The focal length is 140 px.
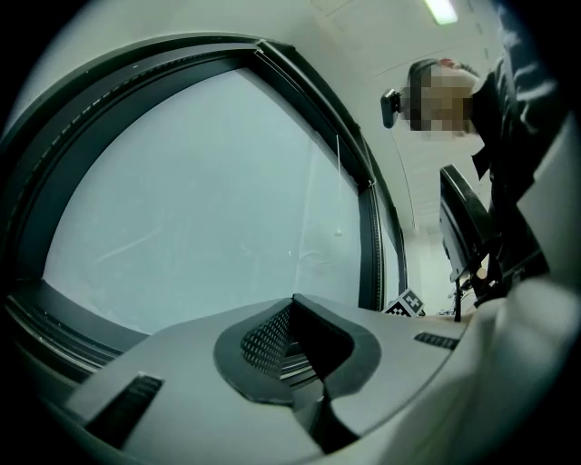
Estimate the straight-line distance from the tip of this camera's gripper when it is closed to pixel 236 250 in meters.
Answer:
0.139

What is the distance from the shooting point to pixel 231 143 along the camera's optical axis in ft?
0.757

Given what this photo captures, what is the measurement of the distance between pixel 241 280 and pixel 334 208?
1.263 ft

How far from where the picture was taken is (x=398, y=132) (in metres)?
0.965

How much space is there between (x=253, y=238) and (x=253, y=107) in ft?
1.161

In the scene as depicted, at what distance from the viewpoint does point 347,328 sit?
0.199ft

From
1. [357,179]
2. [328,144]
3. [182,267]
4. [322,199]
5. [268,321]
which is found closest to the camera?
[268,321]

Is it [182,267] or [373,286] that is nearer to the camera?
[182,267]

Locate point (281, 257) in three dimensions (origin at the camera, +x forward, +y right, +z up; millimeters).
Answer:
(269, -20, -50)

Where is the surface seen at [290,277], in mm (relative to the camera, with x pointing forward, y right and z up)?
(275, -2, -93)

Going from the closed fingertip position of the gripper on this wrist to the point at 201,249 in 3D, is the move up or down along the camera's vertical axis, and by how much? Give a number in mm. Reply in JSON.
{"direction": "up", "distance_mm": 30}

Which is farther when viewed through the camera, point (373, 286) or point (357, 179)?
point (357, 179)

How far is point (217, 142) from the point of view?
209 mm

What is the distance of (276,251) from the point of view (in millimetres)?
263

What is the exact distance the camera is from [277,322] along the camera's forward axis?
0.268 ft

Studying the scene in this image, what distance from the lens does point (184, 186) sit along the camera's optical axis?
165 millimetres

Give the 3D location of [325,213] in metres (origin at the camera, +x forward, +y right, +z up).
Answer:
(0.418, 0.105, 0.058)

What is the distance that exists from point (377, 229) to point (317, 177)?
0.376 metres

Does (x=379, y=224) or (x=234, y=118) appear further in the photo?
(x=379, y=224)

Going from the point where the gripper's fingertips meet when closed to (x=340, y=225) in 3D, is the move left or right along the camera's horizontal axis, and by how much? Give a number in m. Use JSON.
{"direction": "right", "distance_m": 0.170}

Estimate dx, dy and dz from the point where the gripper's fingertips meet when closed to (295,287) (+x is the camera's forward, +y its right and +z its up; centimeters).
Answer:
(16.9, 0.0, -6.3)

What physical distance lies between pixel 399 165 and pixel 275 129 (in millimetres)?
1711

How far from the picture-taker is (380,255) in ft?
1.674

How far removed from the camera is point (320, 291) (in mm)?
335

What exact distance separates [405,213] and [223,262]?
2.716 meters

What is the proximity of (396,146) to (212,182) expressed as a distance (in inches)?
68.99

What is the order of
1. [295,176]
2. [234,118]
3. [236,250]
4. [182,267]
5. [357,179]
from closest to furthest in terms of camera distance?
[182,267] → [236,250] → [234,118] → [295,176] → [357,179]
